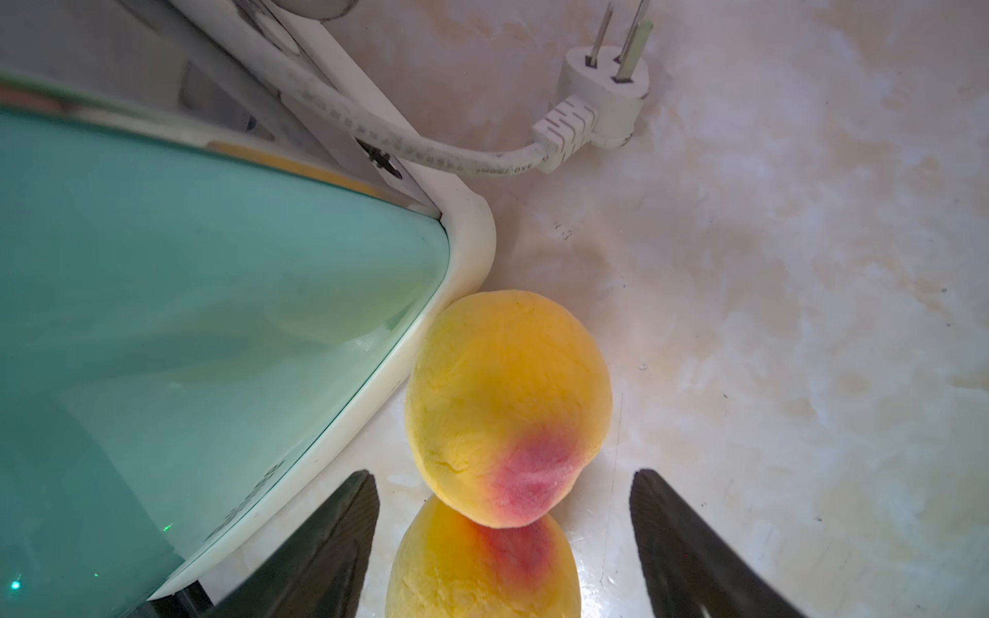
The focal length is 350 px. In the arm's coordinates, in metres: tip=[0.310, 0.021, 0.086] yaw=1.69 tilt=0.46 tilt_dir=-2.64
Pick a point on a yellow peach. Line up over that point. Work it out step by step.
Yellow peach: at (469, 569)
Where the gripper would land: (501, 482)
Error right in the picture ≈ -0.015 m
Error up in the picture ≈ -0.040 m
Picture right, in the arm's axes = (cos(yaw), sin(yaw)) = (cos(1.69), sin(1.69)) = (-0.119, 0.993)
Picture up, in the arm's axes = (-sin(yaw), cos(yaw)) = (-0.993, -0.119)
Move = error right × picture right + error up × picture up = -0.015 × (-0.119, 0.993) + (-0.040) × (-0.993, -0.119) = (0.042, -0.010) m
Target = tip + move = (0.310, 0.021) + (0.042, -0.010) = (0.352, 0.011) m
Length of the move = √(0.042² + (-0.010)²) = 0.043 m
Lined up before the move (within 0.02 m)? 0.043 ≥ 0.02, so no
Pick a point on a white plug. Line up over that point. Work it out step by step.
White plug: at (602, 86)
Where the gripper would land: (501, 482)
Error right in the picture ≈ 0.031 m
Error up in the picture ≈ 0.118 m
Picture right, in the arm's axes = (cos(yaw), sin(yaw)) = (cos(1.69), sin(1.69)) = (-0.119, 0.993)
Picture up, in the arm's axes = (-sin(yaw), cos(yaw)) = (-0.993, -0.119)
Move = error right × picture right + error up × picture up = 0.031 × (-0.119, 0.993) + 0.118 × (-0.993, -0.119) = (-0.121, 0.017) m
Target = tip + move = (0.310, 0.021) + (-0.121, 0.017) = (0.189, 0.038) m
Length of the move = √((-0.121)² + 0.017²) = 0.122 m
Lined up before the move (within 0.02 m)? 0.122 ≥ 0.02, so no
